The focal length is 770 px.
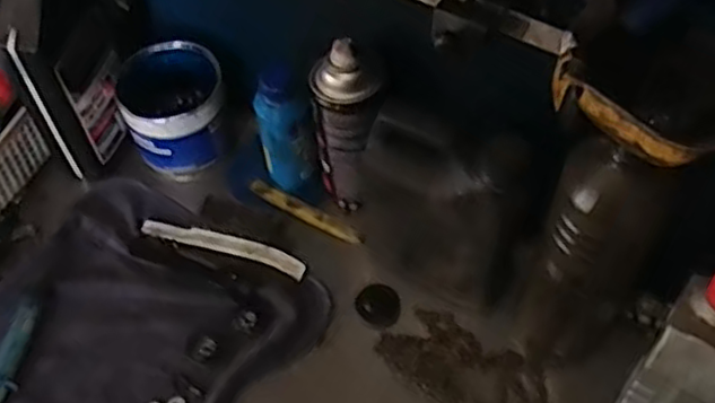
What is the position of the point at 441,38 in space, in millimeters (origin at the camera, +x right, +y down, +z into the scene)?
(58, -112, 530)

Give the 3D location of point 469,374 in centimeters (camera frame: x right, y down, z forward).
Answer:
(9.3, 14.4, 64.2)

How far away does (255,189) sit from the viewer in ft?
2.48

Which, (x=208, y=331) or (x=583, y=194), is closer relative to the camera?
(x=583, y=194)

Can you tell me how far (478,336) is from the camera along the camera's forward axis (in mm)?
662

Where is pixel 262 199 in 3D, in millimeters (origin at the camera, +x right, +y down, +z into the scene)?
(-91, -2, 741)

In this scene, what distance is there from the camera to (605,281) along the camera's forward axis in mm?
552

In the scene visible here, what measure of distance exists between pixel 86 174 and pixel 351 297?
31.3 cm

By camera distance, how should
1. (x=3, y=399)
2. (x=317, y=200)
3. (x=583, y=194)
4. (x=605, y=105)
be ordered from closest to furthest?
1. (x=605, y=105)
2. (x=583, y=194)
3. (x=3, y=399)
4. (x=317, y=200)

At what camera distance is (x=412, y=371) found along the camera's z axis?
642mm

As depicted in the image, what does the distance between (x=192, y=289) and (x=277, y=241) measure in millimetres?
88

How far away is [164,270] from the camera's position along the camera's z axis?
0.72 m

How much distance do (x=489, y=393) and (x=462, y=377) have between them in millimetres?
25

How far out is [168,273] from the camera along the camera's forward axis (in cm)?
71.4

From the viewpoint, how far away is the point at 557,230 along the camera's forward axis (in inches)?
20.69

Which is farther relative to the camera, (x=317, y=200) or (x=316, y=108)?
(x=317, y=200)

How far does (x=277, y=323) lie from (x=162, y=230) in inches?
6.16

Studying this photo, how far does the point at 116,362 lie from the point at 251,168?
0.22 meters

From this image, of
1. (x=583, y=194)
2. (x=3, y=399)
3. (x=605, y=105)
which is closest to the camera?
(x=605, y=105)

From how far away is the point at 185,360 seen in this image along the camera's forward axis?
65.5 cm

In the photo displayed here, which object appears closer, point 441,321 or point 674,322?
point 674,322

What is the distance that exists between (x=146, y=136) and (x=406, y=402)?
1.115ft

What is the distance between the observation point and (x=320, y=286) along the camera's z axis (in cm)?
69.8
